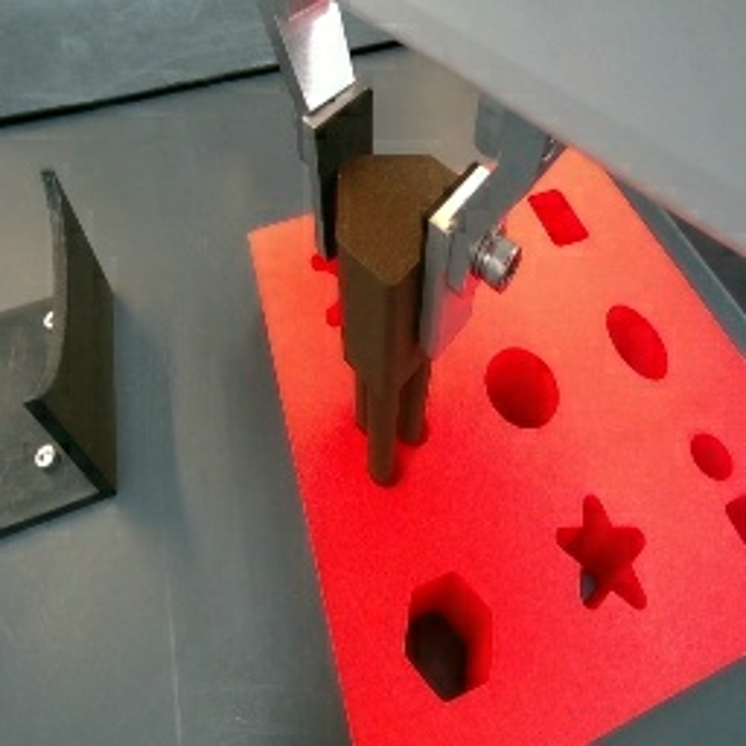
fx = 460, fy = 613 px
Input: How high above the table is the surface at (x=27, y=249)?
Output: 0 mm
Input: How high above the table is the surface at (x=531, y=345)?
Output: 48 mm
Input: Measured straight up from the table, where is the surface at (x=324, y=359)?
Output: 49 mm
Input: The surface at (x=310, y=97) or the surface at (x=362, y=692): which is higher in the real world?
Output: the surface at (x=310, y=97)
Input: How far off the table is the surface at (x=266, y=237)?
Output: 49 mm
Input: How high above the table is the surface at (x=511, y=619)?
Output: 48 mm
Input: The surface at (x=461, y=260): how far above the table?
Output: 150 mm
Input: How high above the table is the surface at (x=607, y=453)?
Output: 48 mm
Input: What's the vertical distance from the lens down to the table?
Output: 231 mm
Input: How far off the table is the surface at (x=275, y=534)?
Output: 0 mm
